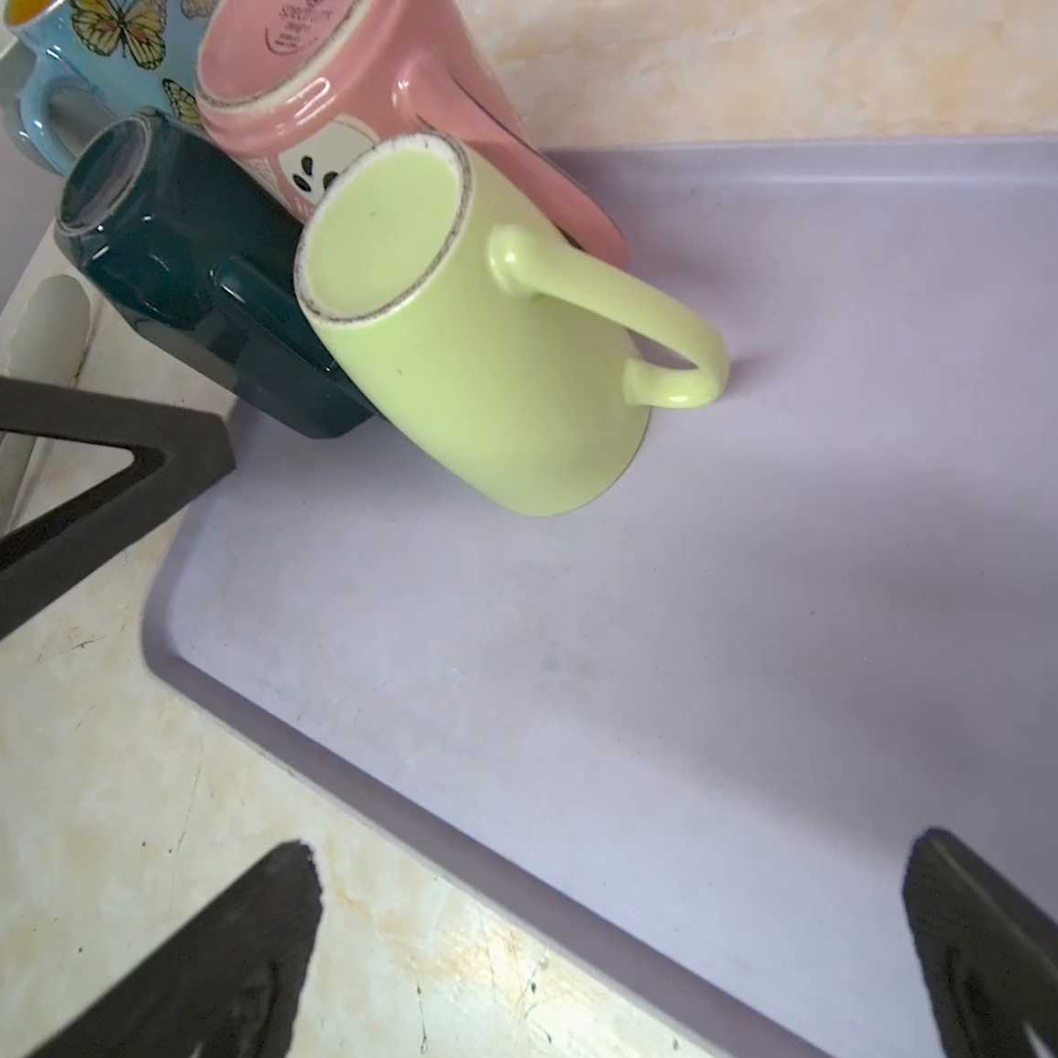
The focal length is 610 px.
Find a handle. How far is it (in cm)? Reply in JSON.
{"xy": [535, 267], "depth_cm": 15.3}
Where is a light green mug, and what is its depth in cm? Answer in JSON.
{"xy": [456, 305], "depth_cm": 15.3}
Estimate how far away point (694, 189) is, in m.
0.258
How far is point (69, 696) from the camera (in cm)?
31.7
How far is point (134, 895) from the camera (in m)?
0.263
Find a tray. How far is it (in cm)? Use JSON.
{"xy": [662, 702], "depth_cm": 20.1}
